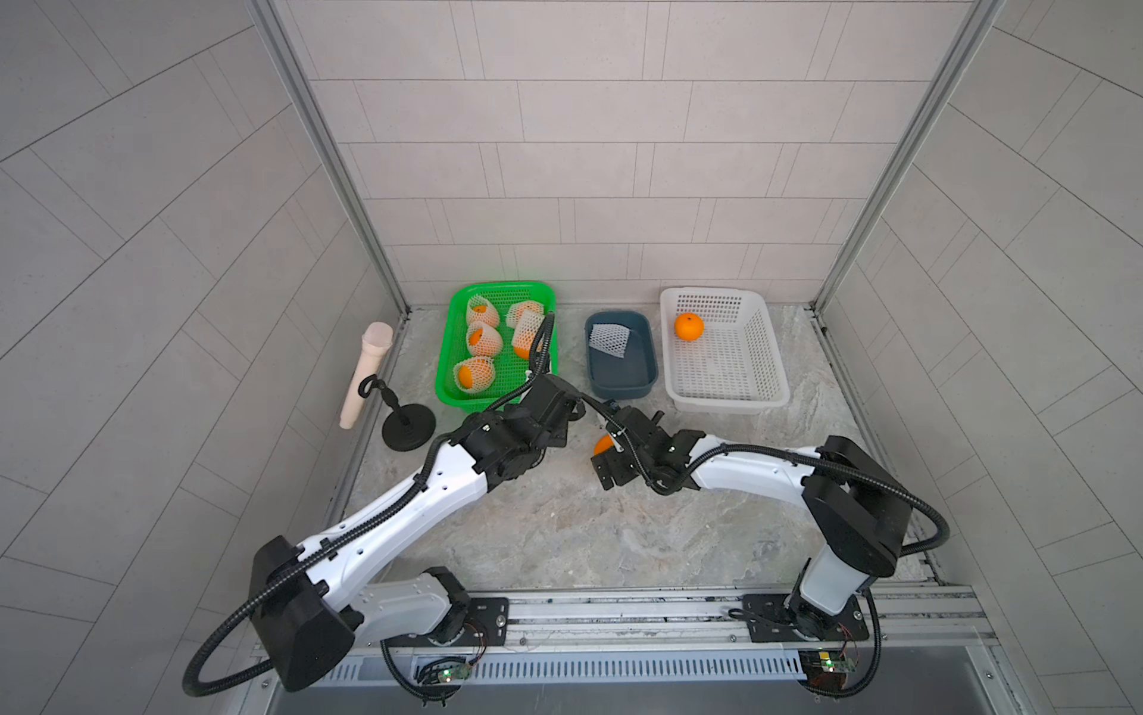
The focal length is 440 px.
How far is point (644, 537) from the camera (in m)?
0.837
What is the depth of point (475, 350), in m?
1.054
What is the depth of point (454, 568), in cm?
79.7
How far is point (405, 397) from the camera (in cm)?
102.8
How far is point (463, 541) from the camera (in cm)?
82.7
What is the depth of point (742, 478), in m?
0.560
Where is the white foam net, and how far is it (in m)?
(611, 338), 1.088 m
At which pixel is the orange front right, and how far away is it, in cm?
(689, 326), 112.2 cm
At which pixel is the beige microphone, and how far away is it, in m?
(377, 336), 0.763 m
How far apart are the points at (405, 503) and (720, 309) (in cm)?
91.1
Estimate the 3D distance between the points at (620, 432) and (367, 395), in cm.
48.4
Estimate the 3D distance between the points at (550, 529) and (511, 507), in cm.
8.9
